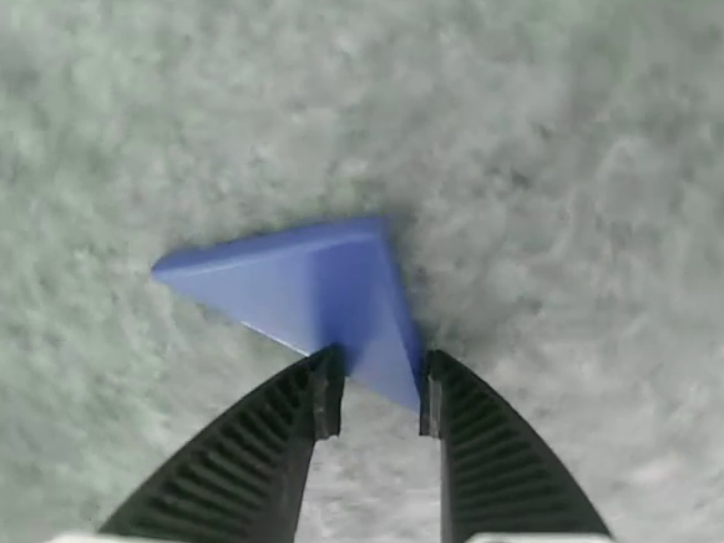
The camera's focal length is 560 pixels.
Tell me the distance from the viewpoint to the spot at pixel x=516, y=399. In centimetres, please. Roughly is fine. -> Close to 12 centimetres.
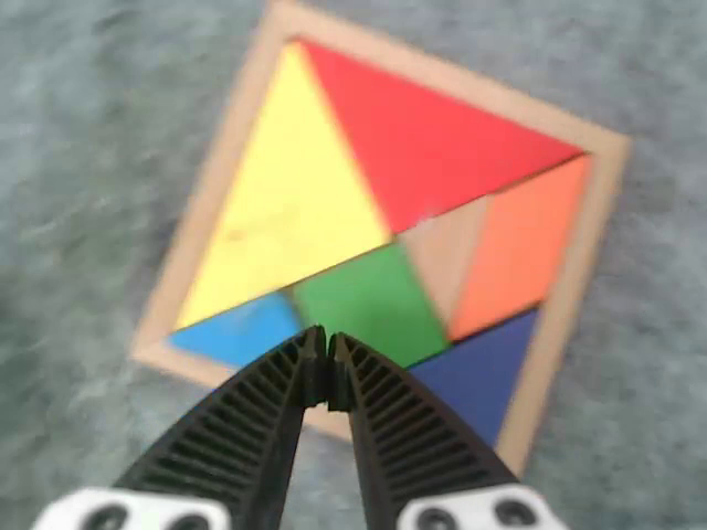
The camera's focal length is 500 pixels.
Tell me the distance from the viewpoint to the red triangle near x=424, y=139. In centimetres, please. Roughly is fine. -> Close to 16 centimetres.
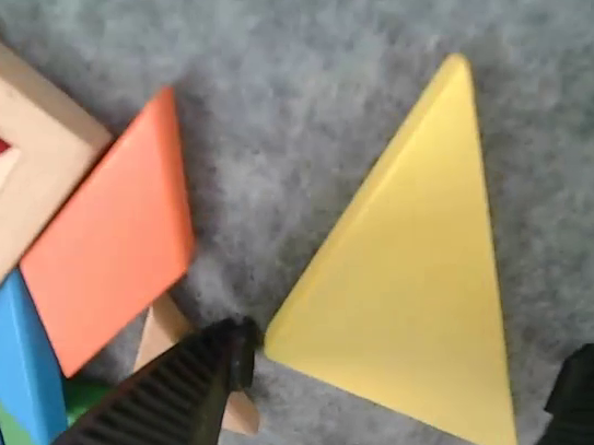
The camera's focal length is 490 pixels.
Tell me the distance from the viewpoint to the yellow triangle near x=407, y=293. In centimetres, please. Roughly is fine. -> Close to 10 centimetres.
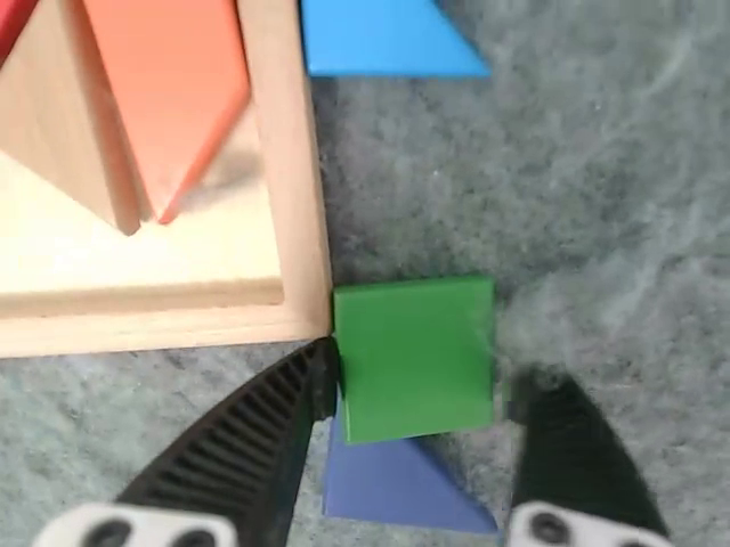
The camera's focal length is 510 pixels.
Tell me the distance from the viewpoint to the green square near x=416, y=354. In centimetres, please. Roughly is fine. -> Close to 12 centimetres.
